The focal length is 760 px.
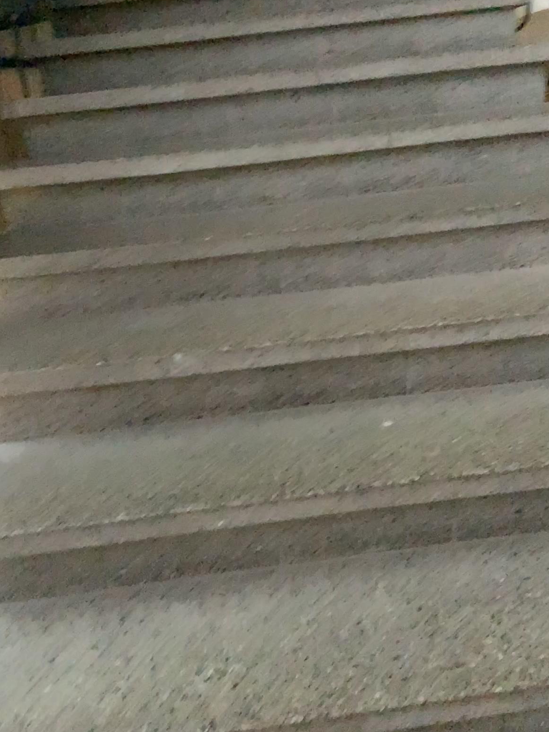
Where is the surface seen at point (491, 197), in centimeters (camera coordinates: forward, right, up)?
(191, 54, 42)

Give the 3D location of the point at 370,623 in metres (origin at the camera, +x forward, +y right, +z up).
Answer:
(1.18, 0.15, -0.40)

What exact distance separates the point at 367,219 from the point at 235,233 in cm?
31

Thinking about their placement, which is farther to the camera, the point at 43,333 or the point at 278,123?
the point at 278,123

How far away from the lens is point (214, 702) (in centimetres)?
106

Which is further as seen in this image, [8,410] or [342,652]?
[8,410]

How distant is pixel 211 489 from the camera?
1308 millimetres

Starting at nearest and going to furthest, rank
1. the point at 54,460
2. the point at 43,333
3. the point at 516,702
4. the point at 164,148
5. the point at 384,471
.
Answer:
the point at 516,702 → the point at 384,471 → the point at 54,460 → the point at 43,333 → the point at 164,148

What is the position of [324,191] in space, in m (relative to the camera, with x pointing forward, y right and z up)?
(1.93, 0.13, 0.45)

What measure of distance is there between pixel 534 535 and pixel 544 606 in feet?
0.63

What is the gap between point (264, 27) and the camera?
2.46 m

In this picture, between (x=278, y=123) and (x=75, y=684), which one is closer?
(x=75, y=684)

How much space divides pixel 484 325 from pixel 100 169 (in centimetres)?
105

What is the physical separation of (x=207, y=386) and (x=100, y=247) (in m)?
0.49

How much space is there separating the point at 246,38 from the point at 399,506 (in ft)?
5.76

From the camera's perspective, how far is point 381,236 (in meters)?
1.75

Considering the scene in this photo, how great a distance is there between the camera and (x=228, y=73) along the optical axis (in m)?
2.34

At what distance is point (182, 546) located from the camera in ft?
4.26

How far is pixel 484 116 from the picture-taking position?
82.0 inches

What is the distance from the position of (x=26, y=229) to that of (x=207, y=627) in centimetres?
120

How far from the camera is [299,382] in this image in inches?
60.7

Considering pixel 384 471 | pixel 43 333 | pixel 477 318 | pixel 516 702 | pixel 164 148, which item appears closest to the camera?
pixel 516 702

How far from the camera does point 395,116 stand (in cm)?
209
